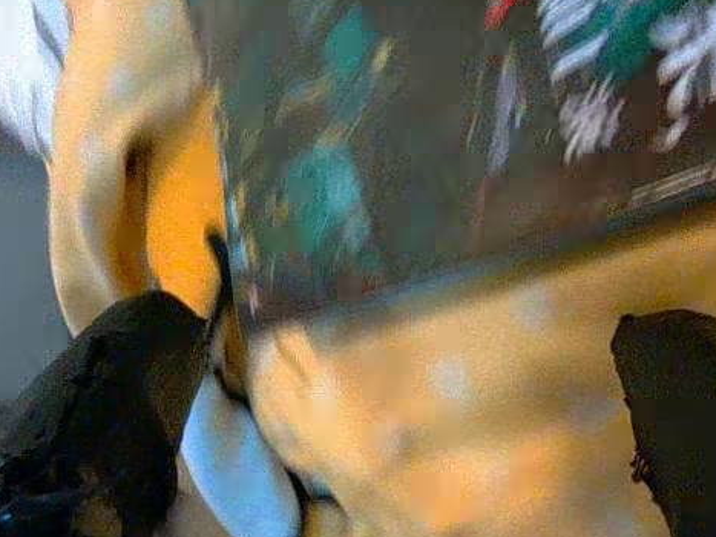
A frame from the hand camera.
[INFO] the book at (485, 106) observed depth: 10.5 centimeters
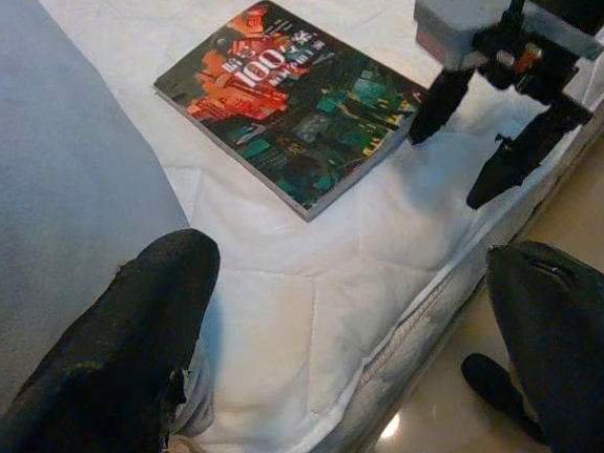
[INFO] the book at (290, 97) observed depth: 36.6 centimeters
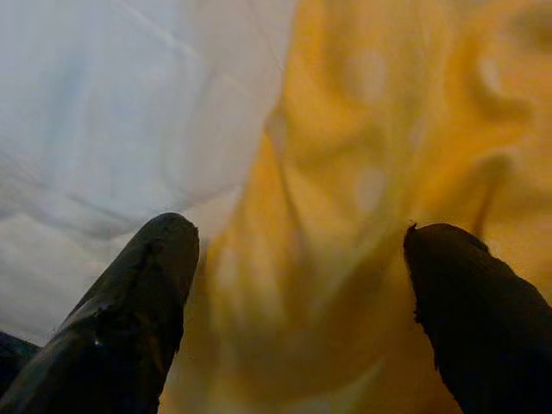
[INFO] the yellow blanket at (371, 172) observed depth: 9.7 centimeters
